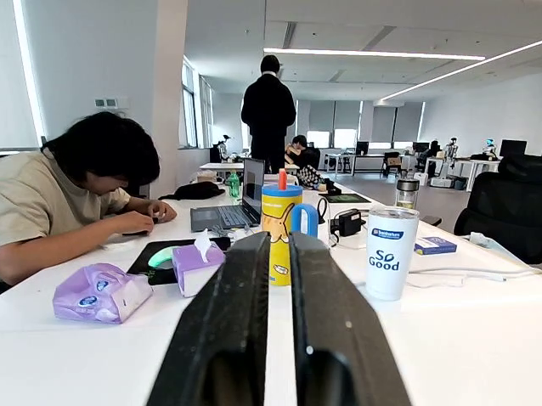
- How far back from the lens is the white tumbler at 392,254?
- approx. 454 mm
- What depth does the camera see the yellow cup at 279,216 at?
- approx. 502 mm
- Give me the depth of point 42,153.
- approx. 773 mm
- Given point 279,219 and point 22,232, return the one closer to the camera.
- point 279,219
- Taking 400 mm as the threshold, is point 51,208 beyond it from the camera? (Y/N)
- Y
